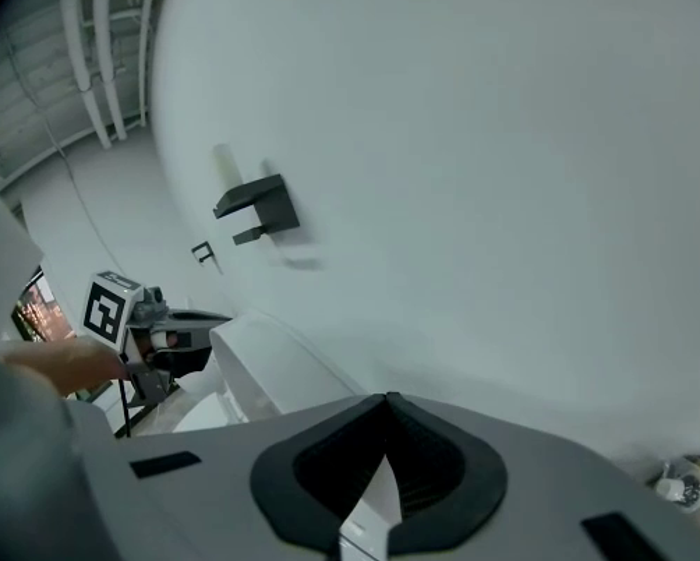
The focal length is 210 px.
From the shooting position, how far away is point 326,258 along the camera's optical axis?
15.02 inches

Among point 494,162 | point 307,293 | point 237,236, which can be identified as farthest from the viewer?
point 307,293

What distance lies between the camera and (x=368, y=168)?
229 millimetres

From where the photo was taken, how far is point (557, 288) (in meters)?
0.14

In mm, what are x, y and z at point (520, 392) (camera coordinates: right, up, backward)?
(240, -163, -219)

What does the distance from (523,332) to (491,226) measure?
129 mm

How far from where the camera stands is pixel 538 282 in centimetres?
15.2

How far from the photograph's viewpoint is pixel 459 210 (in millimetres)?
180

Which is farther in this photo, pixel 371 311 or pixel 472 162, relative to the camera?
pixel 371 311

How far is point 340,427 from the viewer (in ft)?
0.24

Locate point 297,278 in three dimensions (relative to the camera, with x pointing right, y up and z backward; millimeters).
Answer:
(-126, 5, -510)

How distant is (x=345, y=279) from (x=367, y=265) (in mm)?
71

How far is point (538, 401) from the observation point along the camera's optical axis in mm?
201

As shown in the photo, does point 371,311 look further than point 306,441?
Yes

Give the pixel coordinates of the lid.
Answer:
[276, 357]

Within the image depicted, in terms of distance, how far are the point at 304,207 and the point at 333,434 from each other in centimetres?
34.2

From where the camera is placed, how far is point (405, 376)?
40.5 centimetres

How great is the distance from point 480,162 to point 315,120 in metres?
0.21
